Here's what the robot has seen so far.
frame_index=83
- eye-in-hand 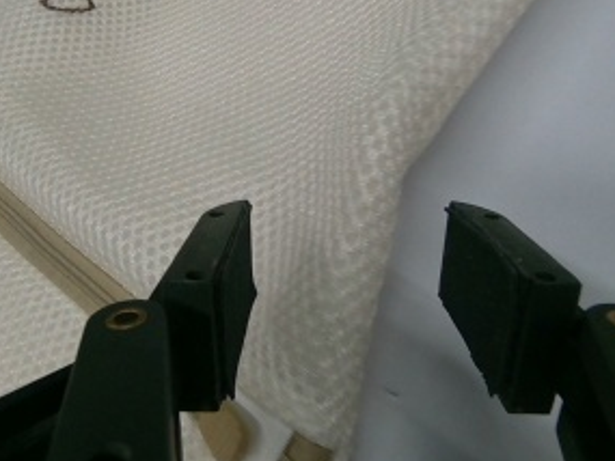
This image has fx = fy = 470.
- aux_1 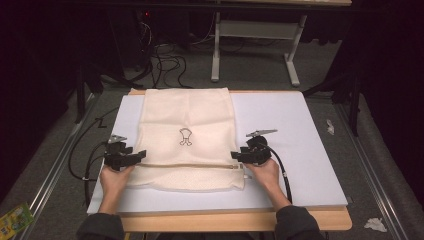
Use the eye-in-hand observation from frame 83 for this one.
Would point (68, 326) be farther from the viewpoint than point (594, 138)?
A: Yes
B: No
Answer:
A
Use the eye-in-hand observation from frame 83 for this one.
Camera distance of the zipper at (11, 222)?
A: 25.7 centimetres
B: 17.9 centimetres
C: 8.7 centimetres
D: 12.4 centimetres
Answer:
B
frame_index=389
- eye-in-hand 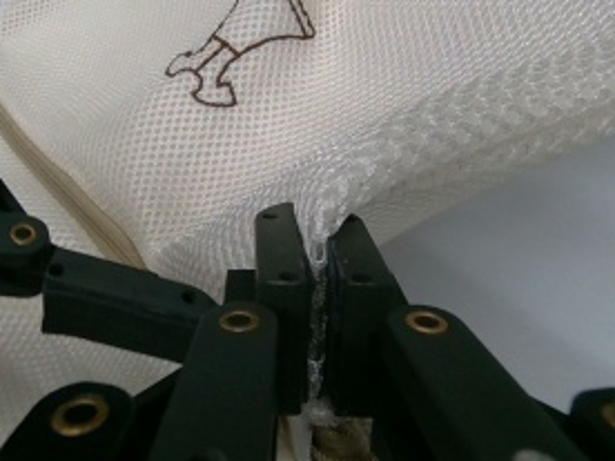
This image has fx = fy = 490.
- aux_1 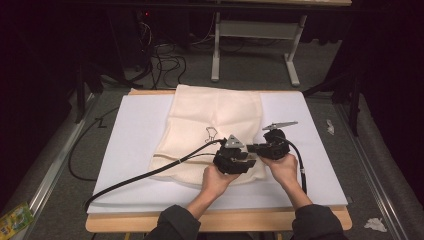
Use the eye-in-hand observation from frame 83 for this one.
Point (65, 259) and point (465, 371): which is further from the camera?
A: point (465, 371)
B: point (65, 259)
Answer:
B
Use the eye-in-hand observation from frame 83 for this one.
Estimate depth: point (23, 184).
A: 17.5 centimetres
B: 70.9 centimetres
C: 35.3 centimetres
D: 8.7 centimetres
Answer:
A
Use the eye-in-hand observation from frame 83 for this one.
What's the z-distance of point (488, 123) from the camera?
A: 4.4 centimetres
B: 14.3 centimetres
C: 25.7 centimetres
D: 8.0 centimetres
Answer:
B
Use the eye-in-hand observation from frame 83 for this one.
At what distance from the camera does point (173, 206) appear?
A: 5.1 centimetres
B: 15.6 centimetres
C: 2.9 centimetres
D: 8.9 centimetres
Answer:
B
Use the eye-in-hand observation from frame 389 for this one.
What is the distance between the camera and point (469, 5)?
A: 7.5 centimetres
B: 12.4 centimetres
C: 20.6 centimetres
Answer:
C
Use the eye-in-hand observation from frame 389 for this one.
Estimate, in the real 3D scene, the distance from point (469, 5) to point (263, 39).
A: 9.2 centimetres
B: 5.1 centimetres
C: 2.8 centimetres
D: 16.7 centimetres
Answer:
A
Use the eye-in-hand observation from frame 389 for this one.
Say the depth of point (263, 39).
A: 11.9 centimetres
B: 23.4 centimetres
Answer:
B
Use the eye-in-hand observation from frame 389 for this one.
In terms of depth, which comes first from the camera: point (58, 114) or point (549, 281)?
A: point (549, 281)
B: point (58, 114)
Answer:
A
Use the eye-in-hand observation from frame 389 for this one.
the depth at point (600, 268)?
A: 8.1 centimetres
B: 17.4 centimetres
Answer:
B
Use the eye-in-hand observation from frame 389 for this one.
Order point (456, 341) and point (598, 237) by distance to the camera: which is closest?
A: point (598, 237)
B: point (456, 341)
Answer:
B
